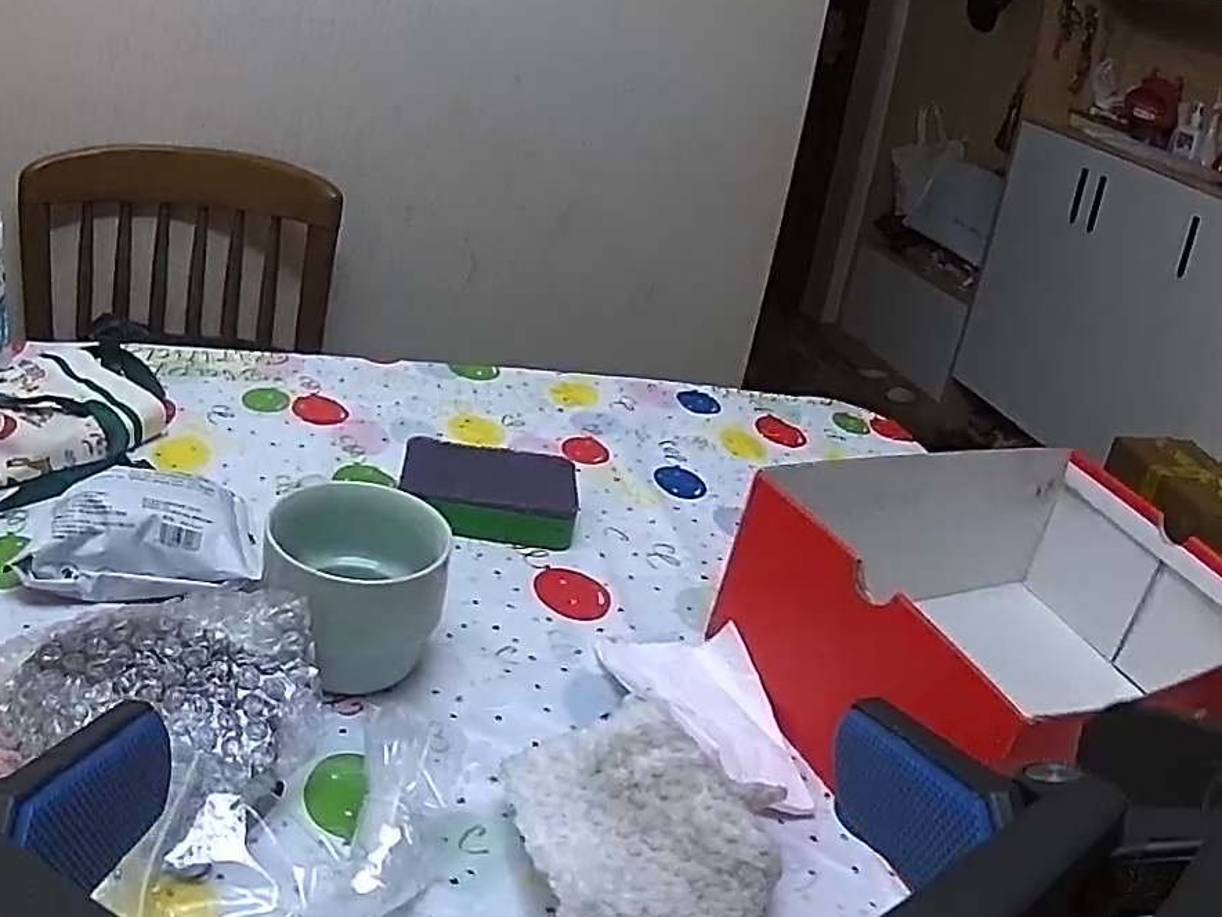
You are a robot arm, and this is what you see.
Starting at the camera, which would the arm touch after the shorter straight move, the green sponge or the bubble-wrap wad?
the bubble-wrap wad

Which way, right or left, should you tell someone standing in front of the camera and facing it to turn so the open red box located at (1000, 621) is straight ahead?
left

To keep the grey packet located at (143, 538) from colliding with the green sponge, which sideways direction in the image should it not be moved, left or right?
right

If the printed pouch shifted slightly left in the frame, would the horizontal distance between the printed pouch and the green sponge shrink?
no

